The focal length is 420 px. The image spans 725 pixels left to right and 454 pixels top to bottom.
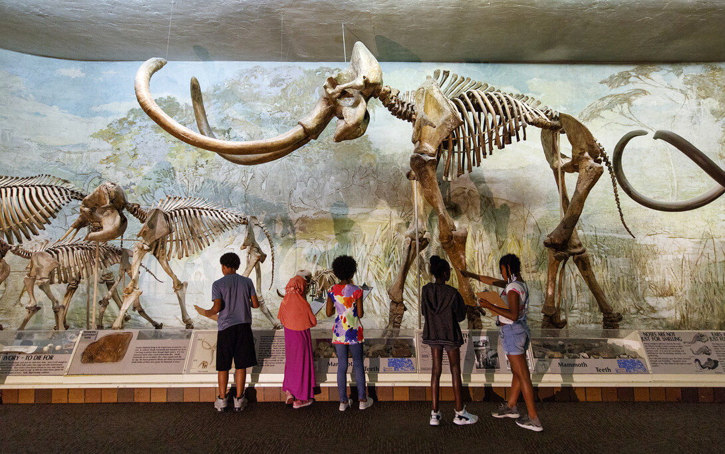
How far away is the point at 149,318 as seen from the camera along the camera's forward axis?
6.52 metres

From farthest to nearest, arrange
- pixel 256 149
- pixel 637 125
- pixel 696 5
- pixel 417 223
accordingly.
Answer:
pixel 637 125 > pixel 696 5 > pixel 417 223 > pixel 256 149

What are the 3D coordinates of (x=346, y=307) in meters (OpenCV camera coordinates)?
(-0.14, 0.68, 3.52)

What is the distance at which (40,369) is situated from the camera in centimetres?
397

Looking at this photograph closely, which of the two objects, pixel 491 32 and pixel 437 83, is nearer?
pixel 437 83

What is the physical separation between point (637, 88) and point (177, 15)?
7.64m

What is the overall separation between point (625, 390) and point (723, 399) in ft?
2.84

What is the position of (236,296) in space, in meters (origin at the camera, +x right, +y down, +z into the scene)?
(-1.13, 0.62, 3.73)

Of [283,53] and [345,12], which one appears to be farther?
[283,53]

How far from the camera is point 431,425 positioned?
319 centimetres

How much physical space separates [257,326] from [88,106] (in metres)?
5.11

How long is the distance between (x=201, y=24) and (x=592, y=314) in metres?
7.74

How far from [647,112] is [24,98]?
11.0 metres

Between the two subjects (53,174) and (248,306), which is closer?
(248,306)

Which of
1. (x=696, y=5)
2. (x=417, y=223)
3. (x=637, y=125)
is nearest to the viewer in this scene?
(x=417, y=223)

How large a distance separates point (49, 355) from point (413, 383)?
3.51 meters

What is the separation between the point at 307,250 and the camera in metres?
6.94

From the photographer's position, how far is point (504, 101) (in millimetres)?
4719

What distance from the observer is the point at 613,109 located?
7137mm

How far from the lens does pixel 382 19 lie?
6242 mm

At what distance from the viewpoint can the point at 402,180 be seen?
701 cm

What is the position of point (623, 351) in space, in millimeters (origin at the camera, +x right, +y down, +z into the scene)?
(2446, 1172, 3895)

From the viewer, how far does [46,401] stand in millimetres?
3922
